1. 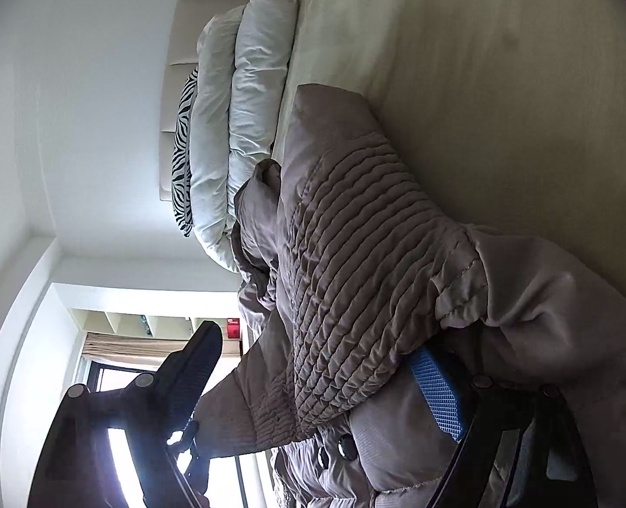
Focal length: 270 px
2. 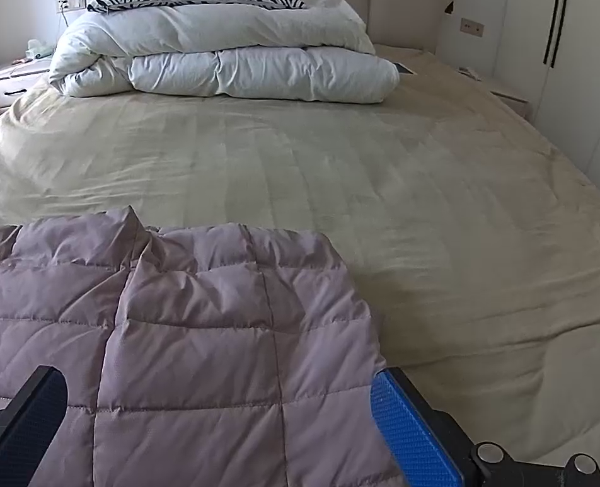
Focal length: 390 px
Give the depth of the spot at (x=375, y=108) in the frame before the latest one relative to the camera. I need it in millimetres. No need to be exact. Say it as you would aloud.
one hundred ninety-nine millimetres
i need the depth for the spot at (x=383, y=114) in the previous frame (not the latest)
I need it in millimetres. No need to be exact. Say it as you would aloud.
one hundred eighty-eight millimetres
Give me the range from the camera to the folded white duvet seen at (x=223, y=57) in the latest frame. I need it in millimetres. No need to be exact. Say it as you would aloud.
nine hundred eight millimetres
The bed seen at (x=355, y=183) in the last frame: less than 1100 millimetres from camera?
yes
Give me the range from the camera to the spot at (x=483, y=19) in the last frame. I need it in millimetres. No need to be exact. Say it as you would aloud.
one thousand nine hundred twenty-eight millimetres
